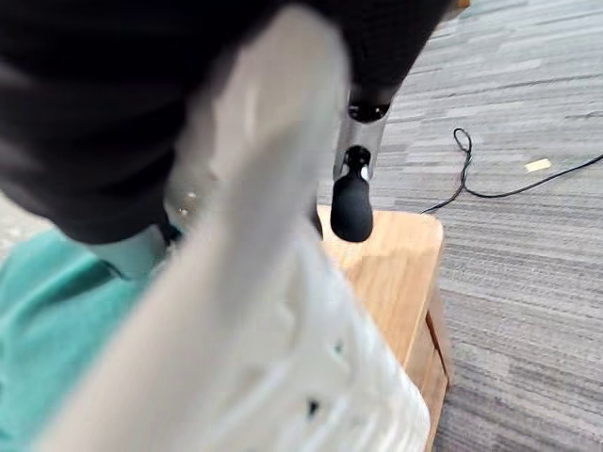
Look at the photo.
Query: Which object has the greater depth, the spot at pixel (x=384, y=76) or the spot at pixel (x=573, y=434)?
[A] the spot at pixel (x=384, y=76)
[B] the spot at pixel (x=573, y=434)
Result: B
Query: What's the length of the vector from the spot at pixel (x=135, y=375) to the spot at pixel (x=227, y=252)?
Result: 3.1 centimeters
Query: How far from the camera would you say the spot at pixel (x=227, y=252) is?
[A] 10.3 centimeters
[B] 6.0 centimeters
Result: B
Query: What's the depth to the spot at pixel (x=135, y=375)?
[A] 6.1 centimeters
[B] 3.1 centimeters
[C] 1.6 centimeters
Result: A
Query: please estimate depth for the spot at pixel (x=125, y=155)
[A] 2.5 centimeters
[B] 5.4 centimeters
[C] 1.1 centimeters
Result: B
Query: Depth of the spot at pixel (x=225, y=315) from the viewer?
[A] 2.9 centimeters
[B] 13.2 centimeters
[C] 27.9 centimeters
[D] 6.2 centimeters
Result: D
